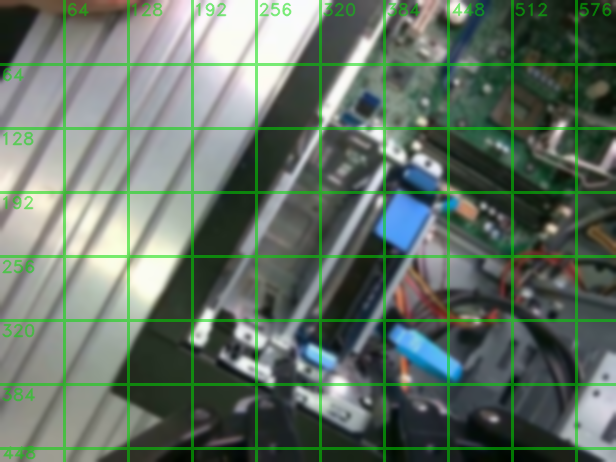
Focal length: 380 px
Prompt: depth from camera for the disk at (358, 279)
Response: Roughly 0.206m.

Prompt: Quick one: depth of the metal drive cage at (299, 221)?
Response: Roughly 0.357m.

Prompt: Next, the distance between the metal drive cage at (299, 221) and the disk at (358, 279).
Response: Roughly 0.159m.

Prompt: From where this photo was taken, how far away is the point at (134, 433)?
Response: Roughly 0.357m.

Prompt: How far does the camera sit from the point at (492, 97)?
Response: Roughly 0.350m.

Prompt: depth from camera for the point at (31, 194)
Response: Roughly 0.343m.

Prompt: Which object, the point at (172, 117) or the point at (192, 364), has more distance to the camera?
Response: The point at (172, 117).

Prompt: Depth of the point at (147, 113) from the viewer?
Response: Roughly 0.348m.

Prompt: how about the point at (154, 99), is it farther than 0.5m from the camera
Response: No.

